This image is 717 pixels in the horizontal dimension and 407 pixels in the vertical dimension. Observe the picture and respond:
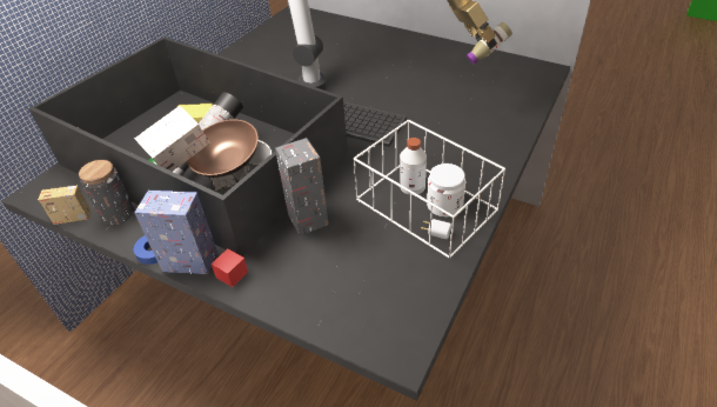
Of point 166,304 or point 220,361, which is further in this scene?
point 166,304

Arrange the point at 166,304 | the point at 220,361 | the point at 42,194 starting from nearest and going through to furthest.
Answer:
the point at 42,194 < the point at 220,361 < the point at 166,304

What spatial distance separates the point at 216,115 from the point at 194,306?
0.788 meters

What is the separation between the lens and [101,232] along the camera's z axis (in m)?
1.227

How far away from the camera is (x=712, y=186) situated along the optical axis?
6.879 ft

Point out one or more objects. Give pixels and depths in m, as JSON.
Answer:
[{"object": "box", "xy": [176, 231], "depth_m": 1.039}, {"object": "block", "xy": [229, 267], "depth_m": 1.078}, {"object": "bottle", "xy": [413, 167], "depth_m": 1.197}]

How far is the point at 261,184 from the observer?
3.663 feet

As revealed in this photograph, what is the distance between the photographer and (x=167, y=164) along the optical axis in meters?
1.160

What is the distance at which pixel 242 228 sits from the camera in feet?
3.672

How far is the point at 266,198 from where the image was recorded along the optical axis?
3.771ft

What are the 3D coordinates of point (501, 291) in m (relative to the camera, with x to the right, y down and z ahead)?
(0.485, 0.297, 1.803)

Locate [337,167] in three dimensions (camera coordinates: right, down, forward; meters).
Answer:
(-0.050, -0.090, 1.341)

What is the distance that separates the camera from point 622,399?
151.7cm

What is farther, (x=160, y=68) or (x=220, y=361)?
(x=220, y=361)

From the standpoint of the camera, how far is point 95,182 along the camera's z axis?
114.8 cm

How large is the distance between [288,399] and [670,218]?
5.056 feet

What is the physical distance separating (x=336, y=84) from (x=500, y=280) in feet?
2.840

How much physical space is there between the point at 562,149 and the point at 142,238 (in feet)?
5.877
